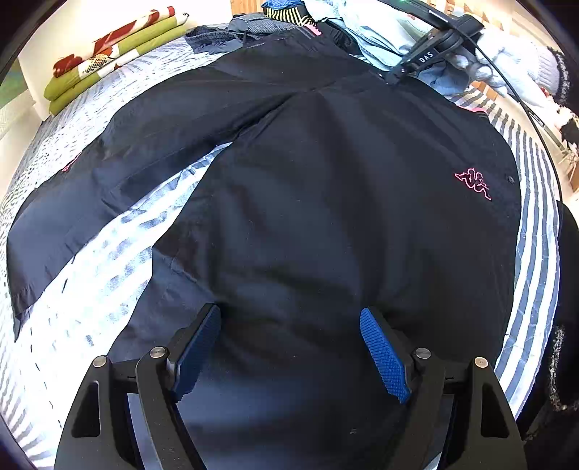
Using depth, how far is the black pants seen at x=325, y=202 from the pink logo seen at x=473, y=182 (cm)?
15.0 cm
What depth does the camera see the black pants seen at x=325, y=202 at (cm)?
13.7 cm
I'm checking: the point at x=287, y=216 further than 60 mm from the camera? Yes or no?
yes
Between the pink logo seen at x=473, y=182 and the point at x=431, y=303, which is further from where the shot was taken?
the pink logo seen at x=473, y=182
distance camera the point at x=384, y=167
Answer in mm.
149 mm
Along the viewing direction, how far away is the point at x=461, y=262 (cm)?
12.3 cm
